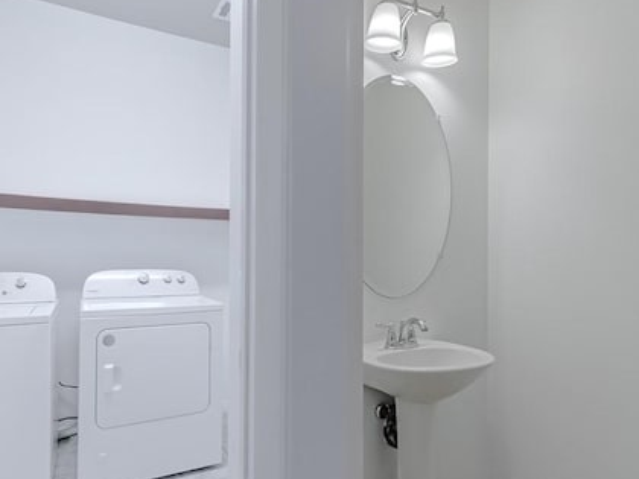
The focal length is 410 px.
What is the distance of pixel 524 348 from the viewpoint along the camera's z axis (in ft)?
6.03

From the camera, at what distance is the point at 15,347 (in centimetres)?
164

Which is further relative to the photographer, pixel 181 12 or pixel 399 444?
pixel 181 12

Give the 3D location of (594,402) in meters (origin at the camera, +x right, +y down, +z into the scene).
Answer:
(1.03, 0.62, 1.60)

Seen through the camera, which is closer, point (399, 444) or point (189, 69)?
point (399, 444)

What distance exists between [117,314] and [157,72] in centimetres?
159

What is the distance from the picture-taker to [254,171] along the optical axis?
91 centimetres

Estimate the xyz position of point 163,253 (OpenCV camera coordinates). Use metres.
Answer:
(-0.99, 0.09, 2.52)

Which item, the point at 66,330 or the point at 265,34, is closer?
the point at 265,34

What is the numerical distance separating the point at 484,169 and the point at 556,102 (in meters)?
0.38

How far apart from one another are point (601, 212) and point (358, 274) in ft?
4.01

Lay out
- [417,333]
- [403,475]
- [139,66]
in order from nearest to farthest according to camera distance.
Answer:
[403,475] < [417,333] < [139,66]

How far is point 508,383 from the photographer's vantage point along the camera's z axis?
1.89m

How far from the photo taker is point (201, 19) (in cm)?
245

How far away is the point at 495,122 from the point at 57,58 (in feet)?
7.85

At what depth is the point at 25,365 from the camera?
5.42 ft

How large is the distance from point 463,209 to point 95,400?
6.30 feet

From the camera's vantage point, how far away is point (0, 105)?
2.13 meters

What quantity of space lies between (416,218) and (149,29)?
2.05 meters

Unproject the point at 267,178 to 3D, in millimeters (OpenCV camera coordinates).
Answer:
(-118, -132, 896)

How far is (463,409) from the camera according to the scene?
1863 millimetres

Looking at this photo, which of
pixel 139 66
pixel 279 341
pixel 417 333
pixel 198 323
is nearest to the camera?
pixel 279 341

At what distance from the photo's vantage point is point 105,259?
2356 mm
